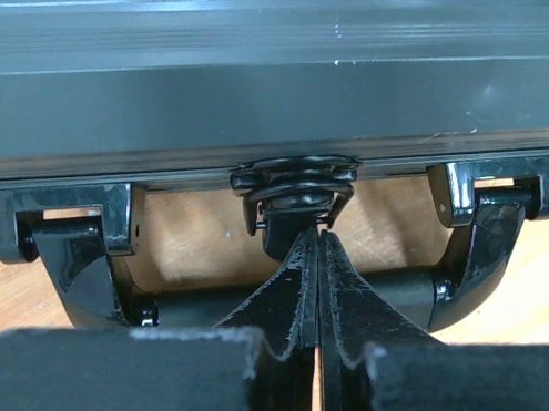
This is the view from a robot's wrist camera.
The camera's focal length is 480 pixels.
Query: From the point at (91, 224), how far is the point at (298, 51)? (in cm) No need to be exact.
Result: Going straight from the point at (91, 224) to the point at (298, 51) covers 8 centimeters.
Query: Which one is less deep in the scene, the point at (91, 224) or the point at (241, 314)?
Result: Between the point at (241, 314) and the point at (91, 224), the nearer to the camera turns out to be the point at (241, 314).
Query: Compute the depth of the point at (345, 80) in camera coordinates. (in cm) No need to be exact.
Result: Measured from the camera, the point at (345, 80) is 8 centimeters away.
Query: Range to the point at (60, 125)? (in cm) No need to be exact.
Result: The distance between the lens and the point at (60, 125) is 8 centimeters.
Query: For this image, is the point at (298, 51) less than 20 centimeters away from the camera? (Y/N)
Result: Y
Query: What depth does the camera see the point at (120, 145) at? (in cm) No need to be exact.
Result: The point at (120, 145) lies at roughly 8 centimeters from the camera.
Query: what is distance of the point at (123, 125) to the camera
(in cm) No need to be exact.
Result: By my estimate, the point at (123, 125) is 8 centimeters from the camera.
